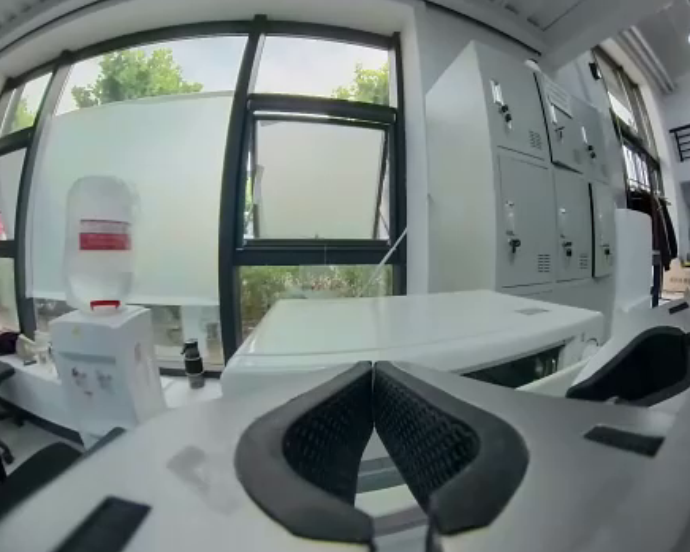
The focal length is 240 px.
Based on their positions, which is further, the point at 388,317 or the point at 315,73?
the point at 315,73

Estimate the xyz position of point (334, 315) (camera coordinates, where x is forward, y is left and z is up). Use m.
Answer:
(0.313, 0.014, -0.052)

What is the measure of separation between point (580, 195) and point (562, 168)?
15.0cm

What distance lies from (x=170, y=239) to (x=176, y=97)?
84.3cm

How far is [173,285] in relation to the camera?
1180 mm

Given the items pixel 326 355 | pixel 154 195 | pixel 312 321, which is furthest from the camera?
pixel 154 195

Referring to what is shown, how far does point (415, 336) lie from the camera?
0.220 m

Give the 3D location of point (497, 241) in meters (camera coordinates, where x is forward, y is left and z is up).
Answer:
(0.613, -0.445, 0.094)

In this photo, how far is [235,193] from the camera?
3.547ft

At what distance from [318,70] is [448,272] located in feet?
4.645

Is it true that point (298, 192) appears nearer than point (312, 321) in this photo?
No

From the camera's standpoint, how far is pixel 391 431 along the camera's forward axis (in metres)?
0.091

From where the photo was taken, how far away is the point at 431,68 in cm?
94.4

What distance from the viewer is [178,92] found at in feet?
3.388

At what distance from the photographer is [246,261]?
1166 millimetres

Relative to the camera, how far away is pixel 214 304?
125.4 centimetres

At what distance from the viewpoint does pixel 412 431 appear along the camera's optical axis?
0.258ft

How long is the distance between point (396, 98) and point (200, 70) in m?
1.235

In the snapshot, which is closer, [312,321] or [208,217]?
[312,321]

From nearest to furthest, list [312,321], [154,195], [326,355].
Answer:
[326,355], [312,321], [154,195]

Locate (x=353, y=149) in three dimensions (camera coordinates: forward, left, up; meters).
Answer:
(1.302, -0.043, 0.753)

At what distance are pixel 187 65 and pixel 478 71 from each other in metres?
1.638

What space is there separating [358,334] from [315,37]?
183.4 centimetres
